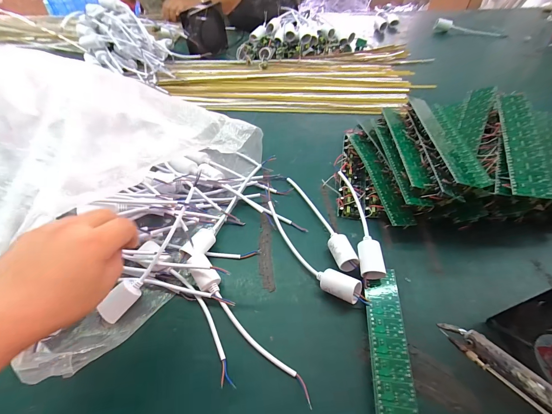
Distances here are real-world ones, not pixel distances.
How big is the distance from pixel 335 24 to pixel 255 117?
2.349 feet

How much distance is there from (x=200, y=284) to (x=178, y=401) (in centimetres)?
12.6

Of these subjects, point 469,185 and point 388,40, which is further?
point 388,40

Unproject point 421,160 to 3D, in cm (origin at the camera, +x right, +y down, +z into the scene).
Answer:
(20.6, -6.5, 37.6)

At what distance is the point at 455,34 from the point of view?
86.1 centimetres

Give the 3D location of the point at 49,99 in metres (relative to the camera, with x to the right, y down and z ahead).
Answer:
(-0.348, -0.165, 0.408)

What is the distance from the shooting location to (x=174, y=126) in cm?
43.6

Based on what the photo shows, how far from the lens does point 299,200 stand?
0.432m

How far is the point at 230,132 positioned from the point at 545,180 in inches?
16.66

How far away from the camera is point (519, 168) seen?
310 millimetres

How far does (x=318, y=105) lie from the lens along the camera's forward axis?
1.987 ft

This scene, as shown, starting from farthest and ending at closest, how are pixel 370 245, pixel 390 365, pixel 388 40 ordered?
pixel 388 40 > pixel 370 245 > pixel 390 365

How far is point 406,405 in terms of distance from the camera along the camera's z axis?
257mm

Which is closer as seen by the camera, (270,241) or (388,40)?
(270,241)

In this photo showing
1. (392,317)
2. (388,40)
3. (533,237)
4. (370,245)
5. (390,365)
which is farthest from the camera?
(388,40)

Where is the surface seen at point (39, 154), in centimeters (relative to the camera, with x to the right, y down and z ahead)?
(-29.6, -6.6, 33.4)

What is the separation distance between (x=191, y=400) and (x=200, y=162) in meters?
0.343

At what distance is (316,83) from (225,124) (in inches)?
11.79

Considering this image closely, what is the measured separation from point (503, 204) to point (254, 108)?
46.6 centimetres

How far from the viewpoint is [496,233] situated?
1.253 feet

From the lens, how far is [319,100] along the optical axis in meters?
0.614

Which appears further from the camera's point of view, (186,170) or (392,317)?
(186,170)

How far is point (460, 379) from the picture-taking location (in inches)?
11.03
